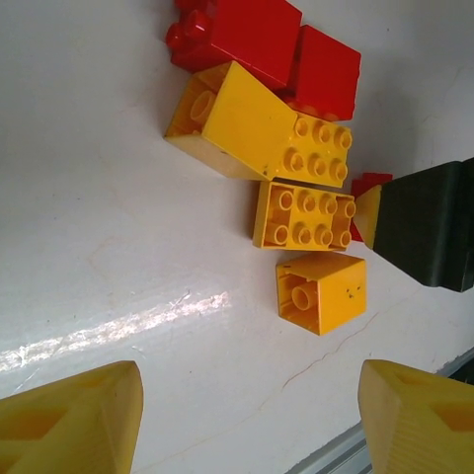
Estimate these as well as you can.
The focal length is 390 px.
Input: How far does the hand have to reach forward to get level with the yellow brick at x=321, y=292 in mm?
Output: 93 mm.
Input: how far left-right is the yellow brick at x=321, y=292 relative to the hand
Measure in mm.
Output: Right 36 mm.
